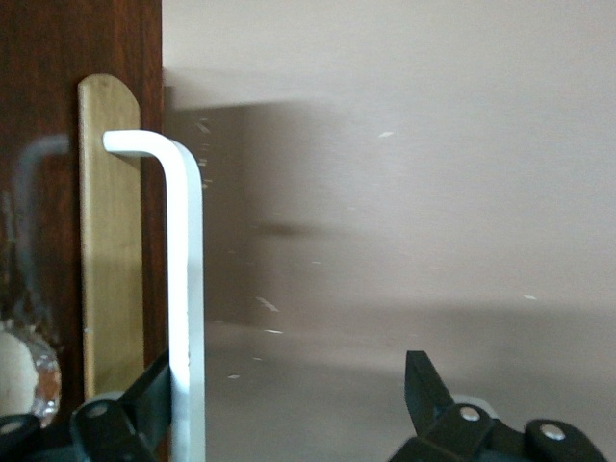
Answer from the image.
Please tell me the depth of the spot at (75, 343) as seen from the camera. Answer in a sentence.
The camera is 5.3 inches from the spot at (75, 343).
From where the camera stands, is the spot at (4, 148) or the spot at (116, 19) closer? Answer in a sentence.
Pretty sure it's the spot at (4, 148).
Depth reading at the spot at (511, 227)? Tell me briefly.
Estimated at 9.5 inches.
